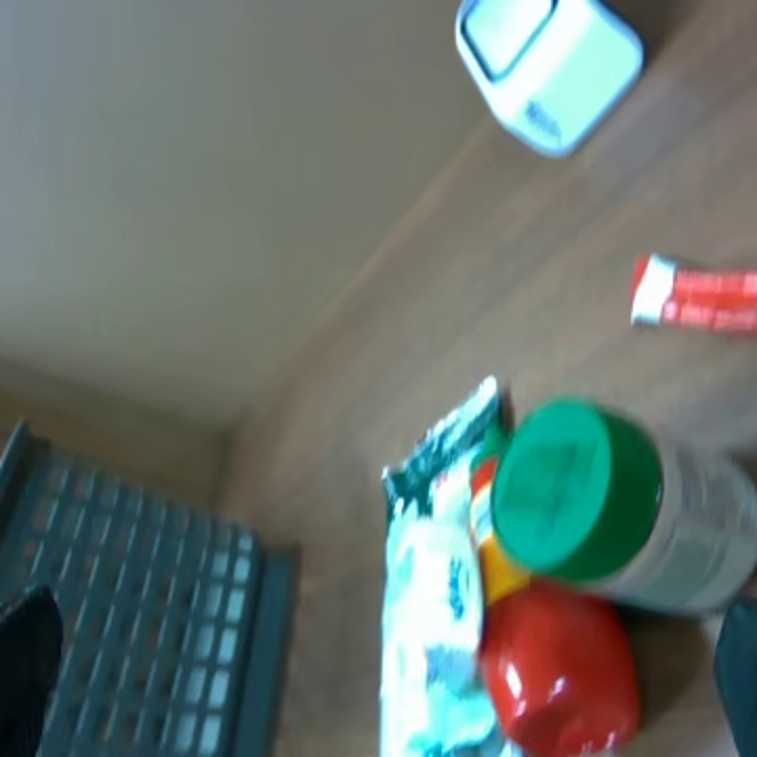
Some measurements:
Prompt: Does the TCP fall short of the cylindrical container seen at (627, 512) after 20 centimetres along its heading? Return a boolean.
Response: False

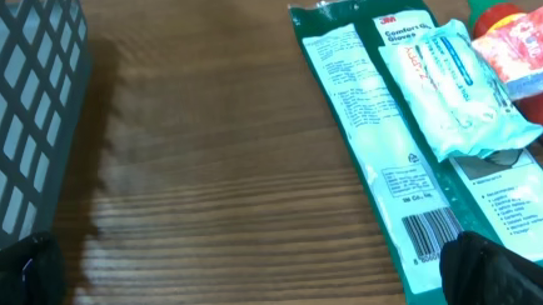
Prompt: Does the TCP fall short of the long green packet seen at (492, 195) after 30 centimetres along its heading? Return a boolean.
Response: False

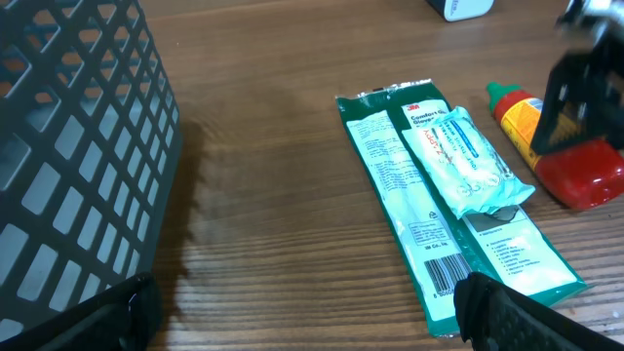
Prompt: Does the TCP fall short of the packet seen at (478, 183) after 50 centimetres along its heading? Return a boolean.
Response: False

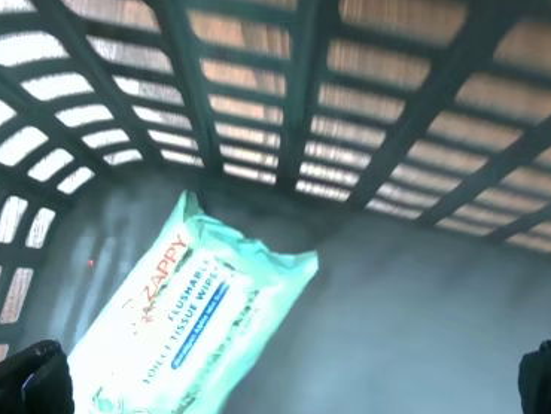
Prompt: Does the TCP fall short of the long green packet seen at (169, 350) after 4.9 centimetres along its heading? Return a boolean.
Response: True

